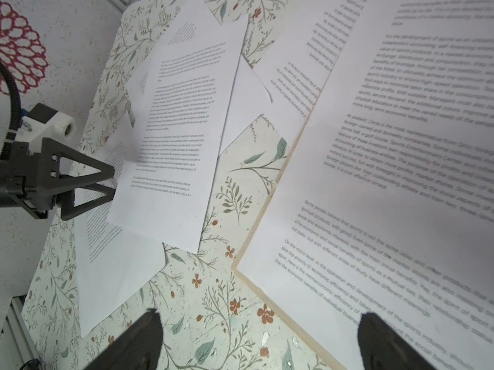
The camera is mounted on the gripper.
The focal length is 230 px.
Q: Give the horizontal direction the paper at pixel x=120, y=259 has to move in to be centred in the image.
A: right
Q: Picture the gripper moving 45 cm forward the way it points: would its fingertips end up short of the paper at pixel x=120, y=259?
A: no
